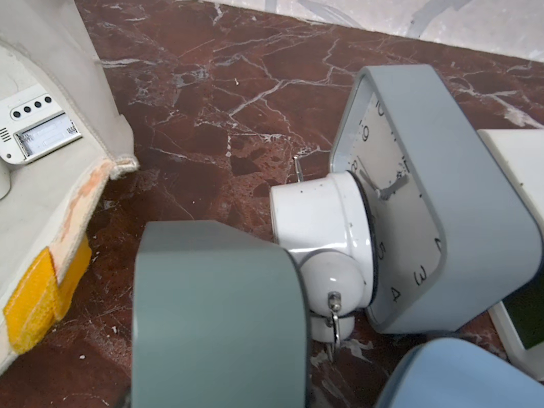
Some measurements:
<question>How far does the white twin-bell clock at column 324, row 225 lie from the point of view of this shot? Report lengths in cm.</question>
<answer>19.7 cm</answer>
<question>ok so the grey square analog clock at column 428, row 192 and the grey-green alarm clock at column 217, row 321, which one is further away from the camera in this shot</question>
<answer>the grey square analog clock</answer>
<question>Estimate how far from the lens point column 367, row 20 is. Report lengths in cm.</question>
<answer>49.8 cm</answer>
<question>Which is the more distant of point column 436, row 378 and point column 328, row 106?</question>
<answer>point column 328, row 106</answer>
<question>Estimate the camera's range to point column 449, row 119. Report lengths in cm.</question>
<answer>20.7 cm</answer>
